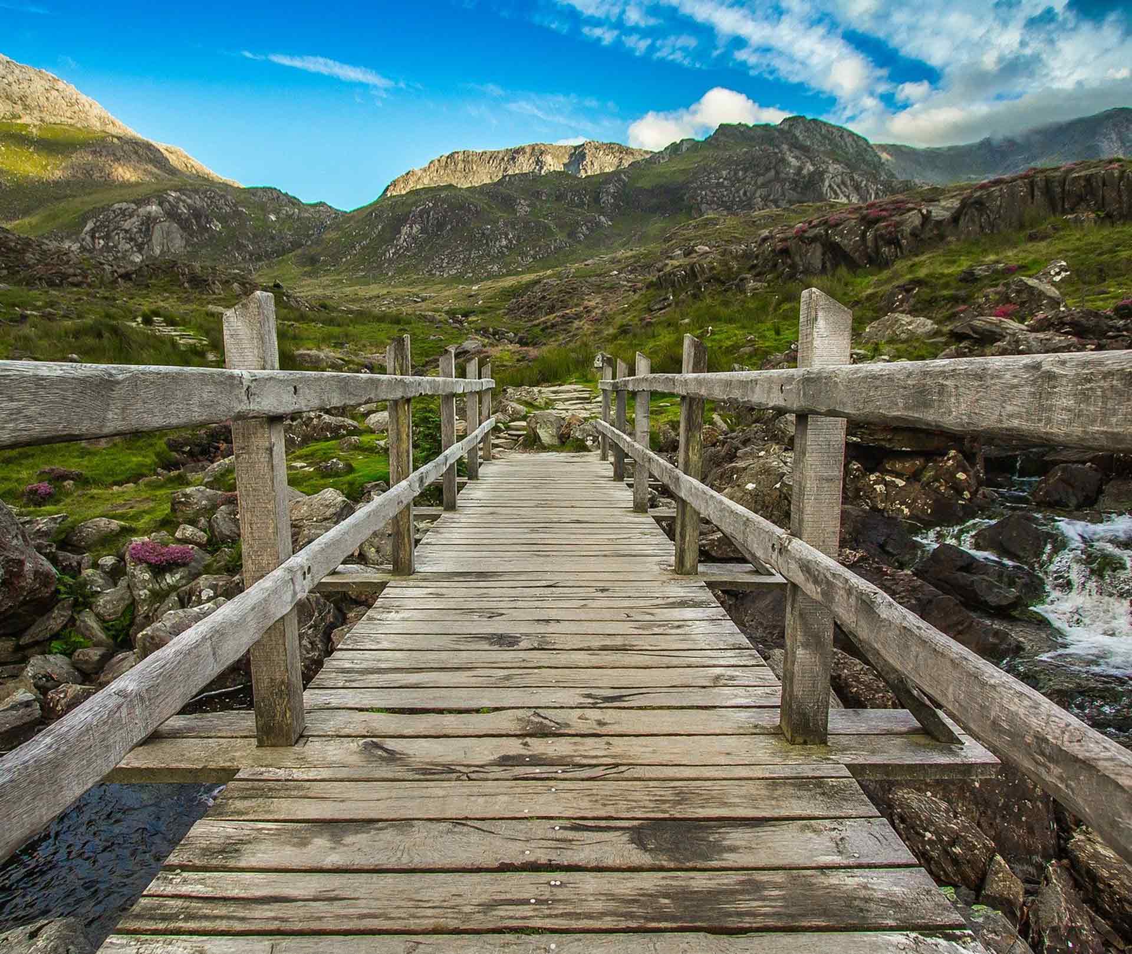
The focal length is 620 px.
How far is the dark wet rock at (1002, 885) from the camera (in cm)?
312.1
